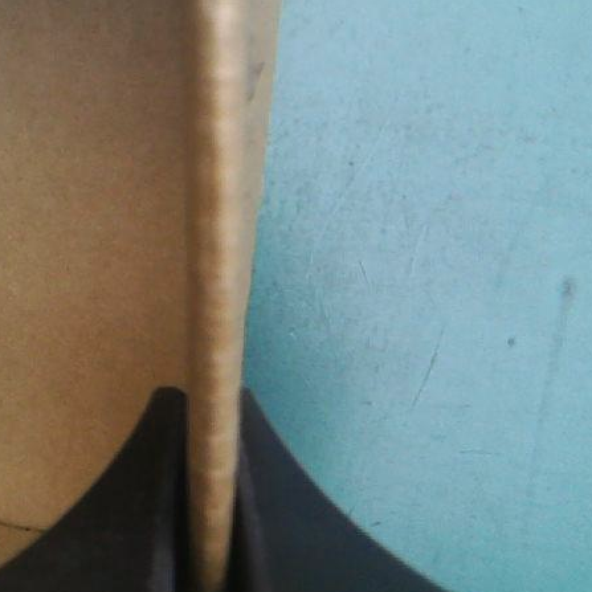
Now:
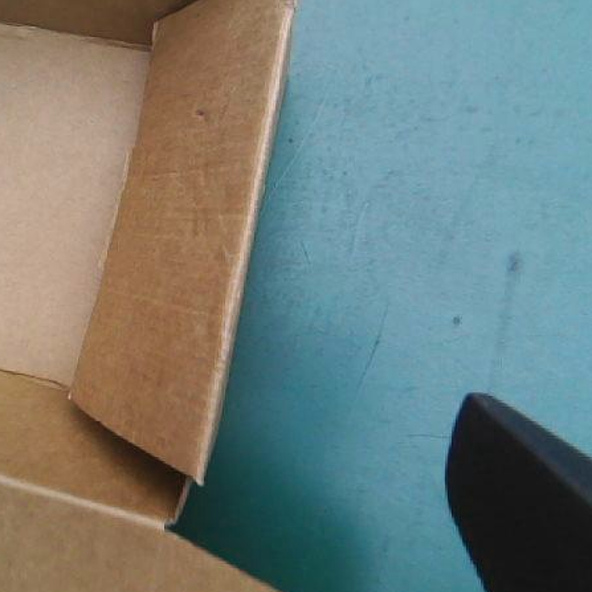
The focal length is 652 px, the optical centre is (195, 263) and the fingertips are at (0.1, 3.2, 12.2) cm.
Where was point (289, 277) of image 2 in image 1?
[347, 296]
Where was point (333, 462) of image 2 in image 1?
[387, 477]
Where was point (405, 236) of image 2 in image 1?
[463, 259]
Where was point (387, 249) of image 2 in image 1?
[444, 271]
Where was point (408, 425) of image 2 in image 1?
[461, 442]
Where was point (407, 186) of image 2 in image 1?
[465, 210]
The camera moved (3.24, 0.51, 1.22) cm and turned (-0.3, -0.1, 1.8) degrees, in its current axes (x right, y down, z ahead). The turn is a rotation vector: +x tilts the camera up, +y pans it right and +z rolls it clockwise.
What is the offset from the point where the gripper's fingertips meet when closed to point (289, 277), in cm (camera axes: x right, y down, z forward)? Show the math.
In image 1: (347, 296)
Lens distortion: small
With the camera's turn undone = (347, 296) rotated by (0.3, 0.1, -1.8) degrees = (349, 288)
Disparity in x = 349 - 289 = 60 px
Pixels from centre = 349 - 195 = 154 px
Depth = (focal length * move right - pixels from centre * move ahead) / disparity = (652 * 3.24 - 154 * 1.22) / 60 = (2112.48 - 187.88) / 60 = 1924.6 / 60 = 32.1 cm
Right of the camera = (x - centre x) * depth / focal length = (289 - 195) * 32.1 / 652 = 4.6 cm
Down from the camera = (y - centre y) * depth / focal length = (277 - 263) * 32.1 / 652 = 0.7 cm
From the fingertips = (right, down, depth) - fingertips = (4.6, 0.7, 32.1) - (0.1, 3.2, 12.2) = (4.5, -2.5, 19.9) cm
If I closed now, would that point be between the fingertips? no
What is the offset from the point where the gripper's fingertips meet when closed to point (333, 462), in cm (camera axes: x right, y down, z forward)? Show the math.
In image 1: (387, 477)
Lens distortion: small
With the camera's turn undone = (387, 477) rotated by (0.3, 0.1, -1.8) degrees = (394, 467)
Disparity in x = 394 - 333 = 61 px
Pixels from centre = 394 - 195 = 199 px
Depth = (focal length * move right - pixels from centre * move ahead) / disparity = (652 * 3.24 - 199 * 1.22) / 61 = (2112.48 - 242.78) / 61 = 1869.7 / 61 = 30.7 cm
Right of the camera = (x - centre x) * depth / focal length = (333 - 195) * 30.7 / 652 = 6.5 cm
Down from the camera = (y - centre y) * depth / focal length = (462 - 263) * 30.7 / 652 = 9.4 cm
From the fingertips = (right, down, depth) - fingertips = (6.5, 9.4, 30.7) - (0.1, 3.2, 12.2) = (6.4, 6.2, 18.5) cm
If I closed now, would that point be between the fingertips? no
